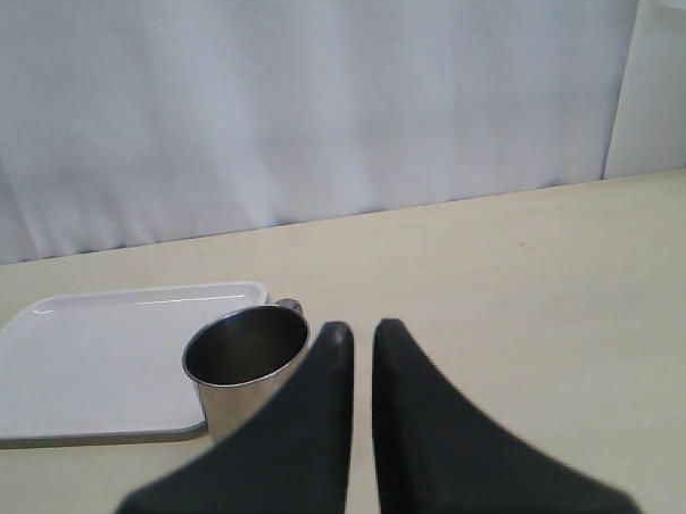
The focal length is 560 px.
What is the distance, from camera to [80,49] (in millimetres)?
611

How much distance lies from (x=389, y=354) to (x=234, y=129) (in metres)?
0.606

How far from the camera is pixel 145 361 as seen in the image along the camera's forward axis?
50.6 cm

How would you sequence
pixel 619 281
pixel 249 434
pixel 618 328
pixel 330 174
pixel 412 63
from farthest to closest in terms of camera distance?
pixel 330 174 → pixel 412 63 → pixel 619 281 → pixel 618 328 → pixel 249 434

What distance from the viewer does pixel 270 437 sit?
7.2 centimetres

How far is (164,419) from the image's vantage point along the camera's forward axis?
435mm

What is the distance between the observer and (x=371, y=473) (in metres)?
0.364

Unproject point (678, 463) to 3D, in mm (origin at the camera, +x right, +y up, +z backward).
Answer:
(199, -122, -340)

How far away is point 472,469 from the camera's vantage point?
0.209 feet

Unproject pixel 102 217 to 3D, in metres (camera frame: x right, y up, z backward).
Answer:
(-0.307, 0.051, -0.721)

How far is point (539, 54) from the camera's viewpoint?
635 millimetres

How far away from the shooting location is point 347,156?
689 mm

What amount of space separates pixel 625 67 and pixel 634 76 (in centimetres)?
1.7

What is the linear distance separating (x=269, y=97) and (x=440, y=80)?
200 millimetres

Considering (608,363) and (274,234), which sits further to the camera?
(274,234)

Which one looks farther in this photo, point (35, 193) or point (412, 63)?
point (35, 193)

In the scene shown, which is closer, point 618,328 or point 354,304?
point 618,328

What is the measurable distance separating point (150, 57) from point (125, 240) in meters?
0.244

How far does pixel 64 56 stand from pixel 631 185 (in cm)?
67.9

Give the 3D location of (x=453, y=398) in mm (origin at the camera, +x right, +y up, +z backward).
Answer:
(16, -21, -85)

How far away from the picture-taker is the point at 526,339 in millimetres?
459

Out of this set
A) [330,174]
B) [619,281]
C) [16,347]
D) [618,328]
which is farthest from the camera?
[330,174]

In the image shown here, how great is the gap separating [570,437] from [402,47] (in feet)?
1.450
